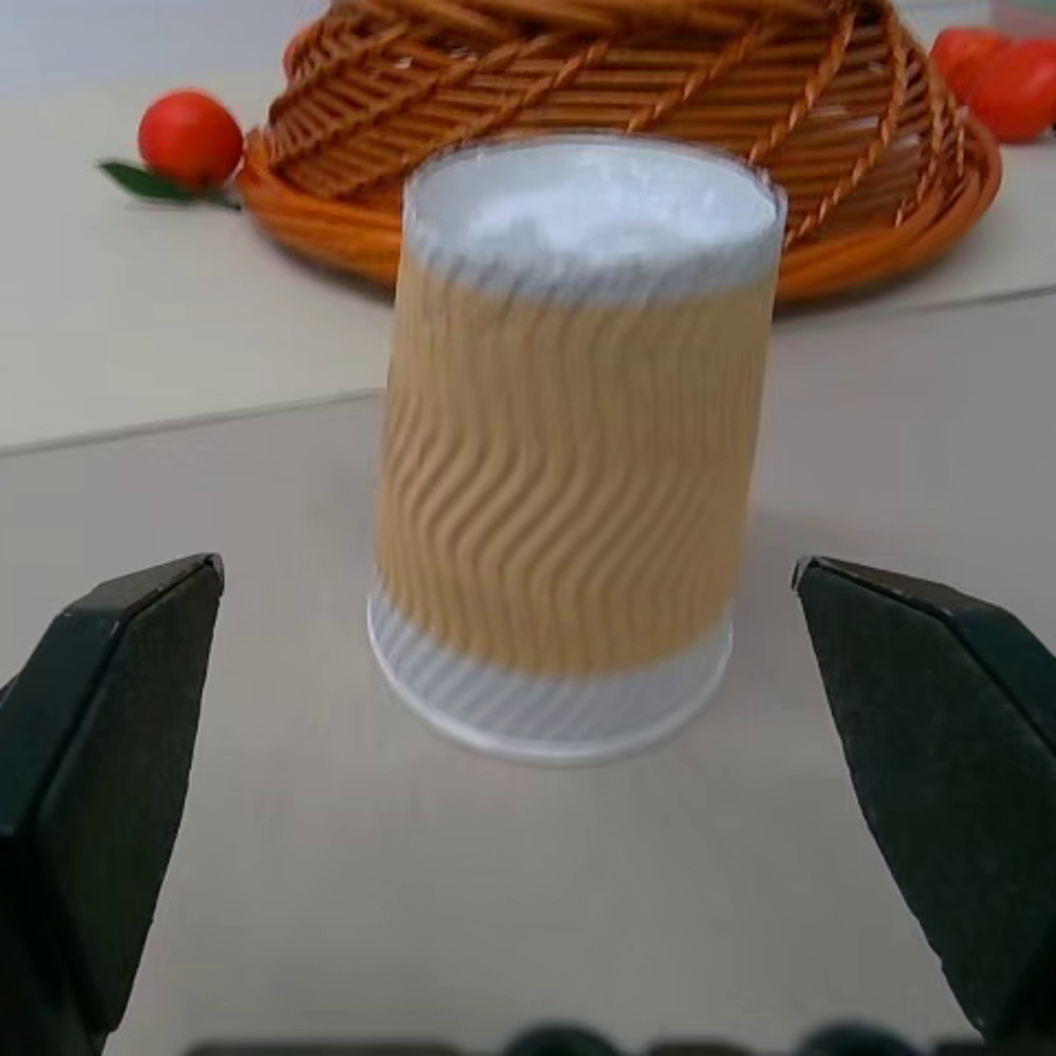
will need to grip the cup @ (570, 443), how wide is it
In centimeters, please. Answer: 5.8 centimeters
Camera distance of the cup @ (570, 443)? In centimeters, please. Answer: 11.6 centimeters
